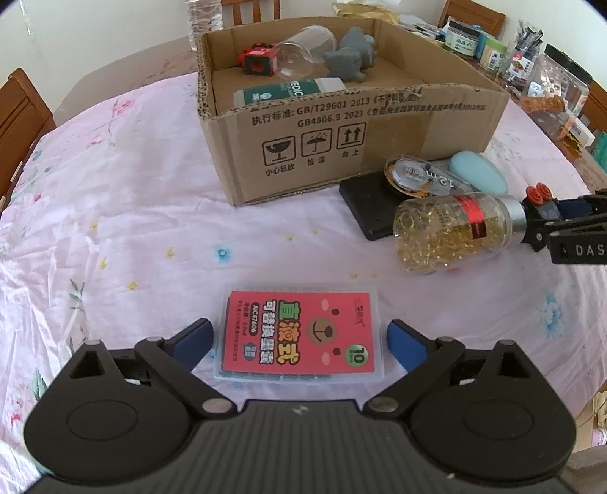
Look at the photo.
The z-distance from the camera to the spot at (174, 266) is 17 cm.
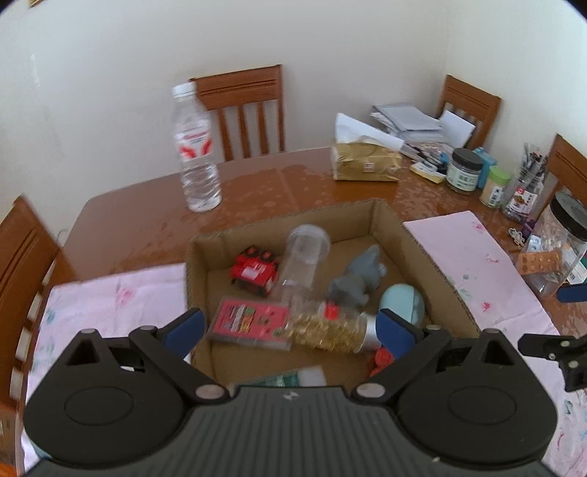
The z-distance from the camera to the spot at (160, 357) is 7 cm.
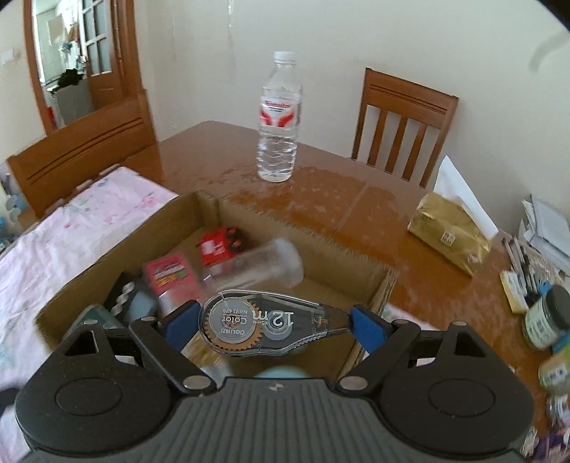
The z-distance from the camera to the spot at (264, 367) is 22 cm.
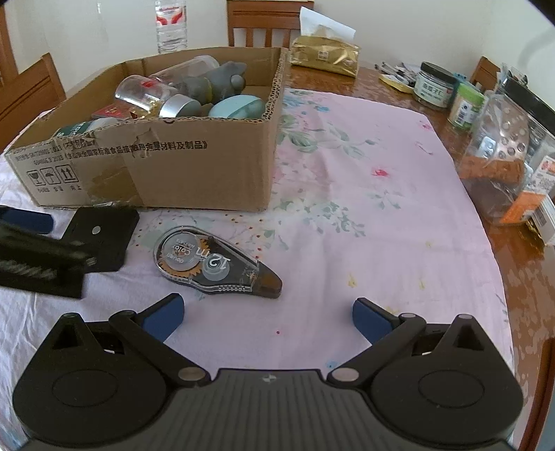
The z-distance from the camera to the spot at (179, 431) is 3 cm.
